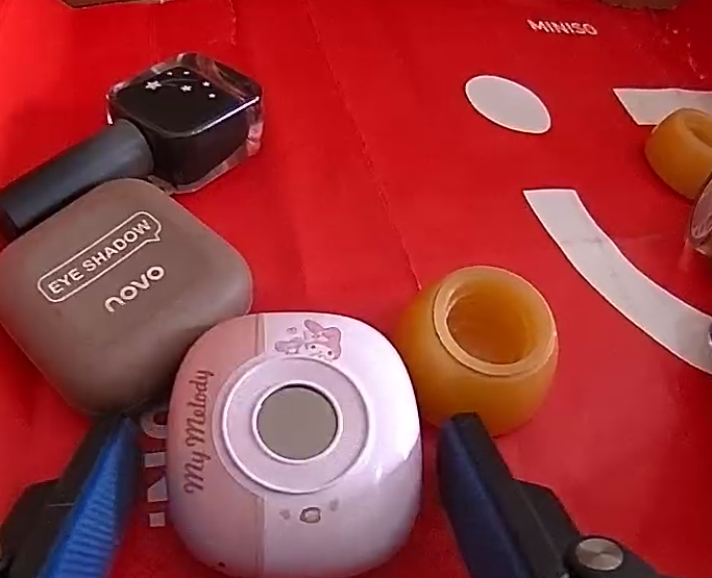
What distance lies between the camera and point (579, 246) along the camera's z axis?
174 mm

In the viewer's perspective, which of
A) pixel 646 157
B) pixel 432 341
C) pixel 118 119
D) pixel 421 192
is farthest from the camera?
pixel 646 157

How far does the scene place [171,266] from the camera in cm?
12.9

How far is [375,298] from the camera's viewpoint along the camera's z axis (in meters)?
0.15

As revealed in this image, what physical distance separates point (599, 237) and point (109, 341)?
5.36 inches

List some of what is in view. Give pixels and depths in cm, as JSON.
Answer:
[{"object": "pink case", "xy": [307, 458], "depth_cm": 10.4}]

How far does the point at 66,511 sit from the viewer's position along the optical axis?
0.08 meters

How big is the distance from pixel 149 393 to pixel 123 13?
0.536 ft

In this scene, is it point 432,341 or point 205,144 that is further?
point 205,144

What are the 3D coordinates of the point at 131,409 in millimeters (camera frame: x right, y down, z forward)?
(-44, 24, 121)

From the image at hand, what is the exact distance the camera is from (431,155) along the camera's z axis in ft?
0.61

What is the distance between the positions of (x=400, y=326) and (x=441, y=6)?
167mm

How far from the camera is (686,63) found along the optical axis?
25.9 cm

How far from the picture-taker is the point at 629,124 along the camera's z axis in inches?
8.70

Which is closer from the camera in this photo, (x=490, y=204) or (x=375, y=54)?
(x=490, y=204)

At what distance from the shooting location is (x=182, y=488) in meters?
0.10

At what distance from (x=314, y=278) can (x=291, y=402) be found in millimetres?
50

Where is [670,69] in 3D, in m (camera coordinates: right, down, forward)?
(0.143, -0.095, 0.252)
